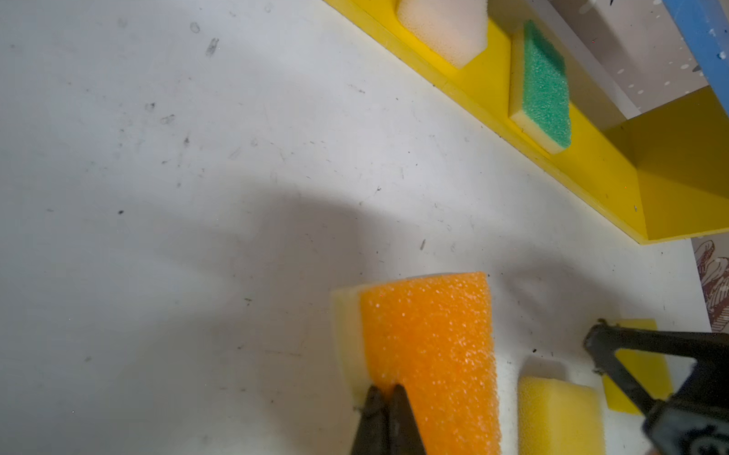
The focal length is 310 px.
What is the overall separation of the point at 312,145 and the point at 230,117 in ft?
0.143

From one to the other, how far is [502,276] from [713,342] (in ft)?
0.388

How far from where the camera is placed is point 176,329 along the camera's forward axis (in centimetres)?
12.9

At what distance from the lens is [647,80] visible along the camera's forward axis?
55.8cm

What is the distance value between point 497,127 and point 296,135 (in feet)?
0.634

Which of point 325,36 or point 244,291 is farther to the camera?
point 325,36

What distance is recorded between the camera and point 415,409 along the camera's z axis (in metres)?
0.100

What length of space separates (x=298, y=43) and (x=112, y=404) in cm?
18.7

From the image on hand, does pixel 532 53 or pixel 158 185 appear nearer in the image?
pixel 158 185

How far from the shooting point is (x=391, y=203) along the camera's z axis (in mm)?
199

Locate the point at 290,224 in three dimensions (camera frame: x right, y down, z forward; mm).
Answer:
(-38, -2, 162)

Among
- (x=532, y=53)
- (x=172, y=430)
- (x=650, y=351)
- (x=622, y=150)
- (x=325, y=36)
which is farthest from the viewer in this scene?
(x=622, y=150)

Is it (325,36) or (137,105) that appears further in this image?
(325,36)

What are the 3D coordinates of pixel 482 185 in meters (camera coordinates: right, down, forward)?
(0.101, -0.034, 0.255)

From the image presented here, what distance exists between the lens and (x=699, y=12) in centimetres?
16.7

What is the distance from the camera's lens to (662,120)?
42.7cm

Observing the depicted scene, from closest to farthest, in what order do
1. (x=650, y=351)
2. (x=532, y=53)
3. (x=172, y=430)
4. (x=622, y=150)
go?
(x=172, y=430) < (x=650, y=351) < (x=532, y=53) < (x=622, y=150)

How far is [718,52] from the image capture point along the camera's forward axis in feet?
0.599

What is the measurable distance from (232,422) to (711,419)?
0.585 ft

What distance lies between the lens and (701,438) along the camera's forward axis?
0.100m

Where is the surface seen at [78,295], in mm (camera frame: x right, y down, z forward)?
(-102, 23, 117)

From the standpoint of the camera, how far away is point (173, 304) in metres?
0.131

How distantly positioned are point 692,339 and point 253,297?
224mm
